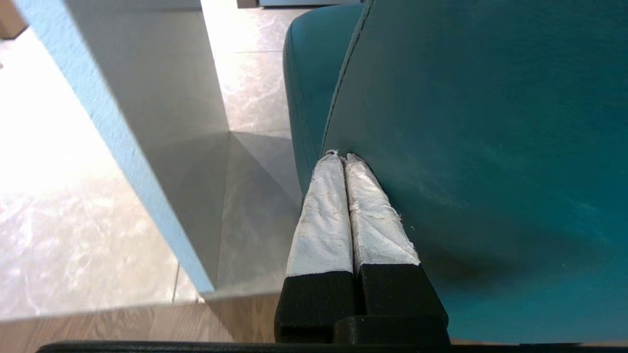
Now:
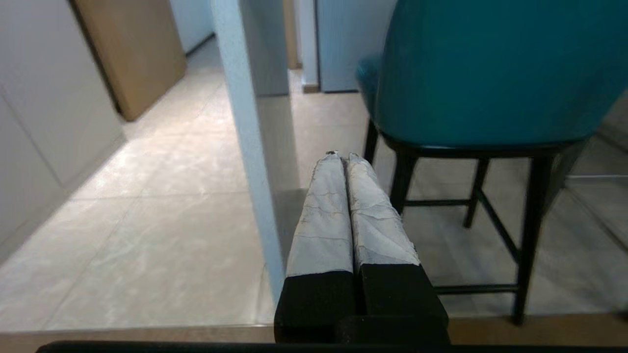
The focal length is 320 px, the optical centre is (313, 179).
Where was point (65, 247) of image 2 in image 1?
out of view
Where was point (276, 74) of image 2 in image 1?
out of view
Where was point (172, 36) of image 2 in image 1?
out of view
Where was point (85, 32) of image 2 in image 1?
out of view
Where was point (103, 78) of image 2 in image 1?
out of view
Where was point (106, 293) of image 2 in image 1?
out of view
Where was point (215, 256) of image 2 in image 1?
[124, 220]
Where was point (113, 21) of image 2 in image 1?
out of view
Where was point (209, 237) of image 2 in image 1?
[116, 196]
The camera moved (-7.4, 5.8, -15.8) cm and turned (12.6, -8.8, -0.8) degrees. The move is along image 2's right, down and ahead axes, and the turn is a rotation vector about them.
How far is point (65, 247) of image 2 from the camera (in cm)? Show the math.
In image 1: out of view, so can't triangulate
Depth by eye ≈ 120.4 cm
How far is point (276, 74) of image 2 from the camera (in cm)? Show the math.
In image 1: out of view, so can't triangulate
Depth by eye ≈ 77.9 cm
